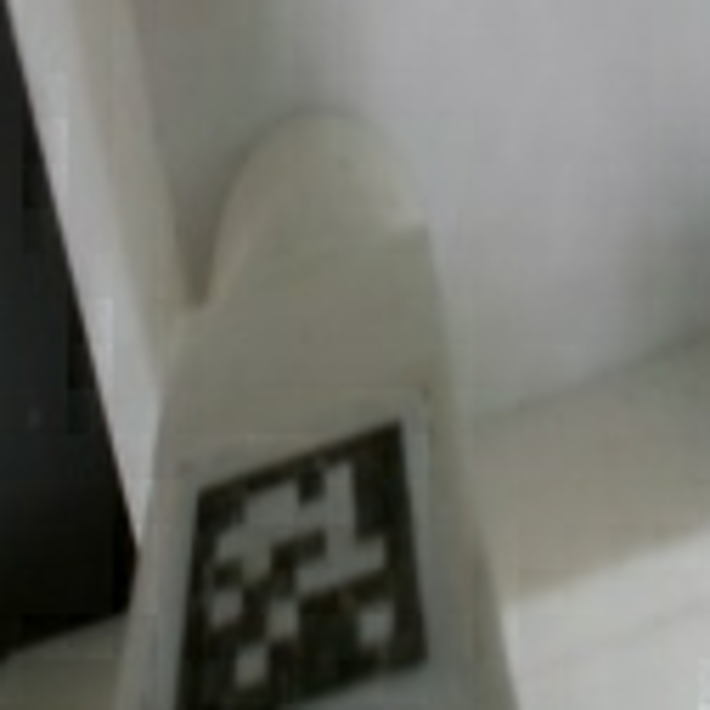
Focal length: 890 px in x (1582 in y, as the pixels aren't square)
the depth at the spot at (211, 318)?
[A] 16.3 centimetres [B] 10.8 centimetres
[B] 10.8 centimetres
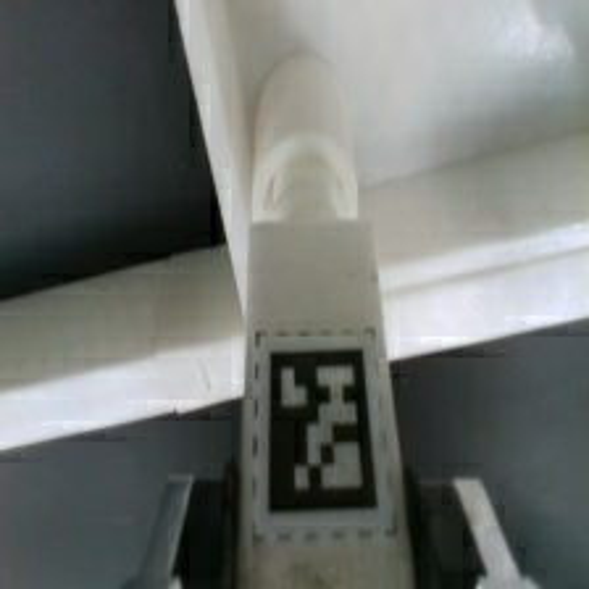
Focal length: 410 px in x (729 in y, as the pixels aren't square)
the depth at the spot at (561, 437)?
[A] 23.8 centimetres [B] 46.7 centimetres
[A] 23.8 centimetres
